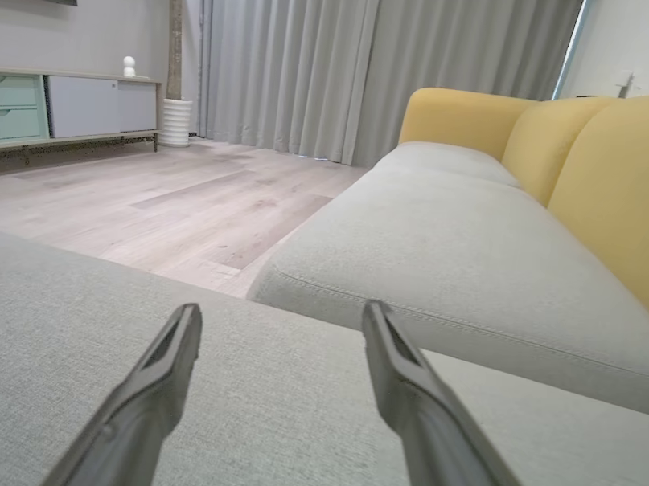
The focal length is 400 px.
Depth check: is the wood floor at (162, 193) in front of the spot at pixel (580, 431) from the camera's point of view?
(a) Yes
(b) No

(b) No

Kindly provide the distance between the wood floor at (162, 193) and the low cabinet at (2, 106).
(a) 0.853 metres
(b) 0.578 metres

(a) 0.853 metres

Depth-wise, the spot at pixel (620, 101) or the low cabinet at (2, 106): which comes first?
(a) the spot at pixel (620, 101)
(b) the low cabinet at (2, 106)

(a) the spot at pixel (620, 101)

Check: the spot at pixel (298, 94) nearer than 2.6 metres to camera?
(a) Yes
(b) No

(b) No

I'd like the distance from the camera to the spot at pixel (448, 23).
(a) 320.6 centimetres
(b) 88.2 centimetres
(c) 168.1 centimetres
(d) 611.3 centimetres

(a) 320.6 centimetres

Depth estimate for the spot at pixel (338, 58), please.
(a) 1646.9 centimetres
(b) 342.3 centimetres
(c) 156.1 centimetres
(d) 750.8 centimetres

(b) 342.3 centimetres

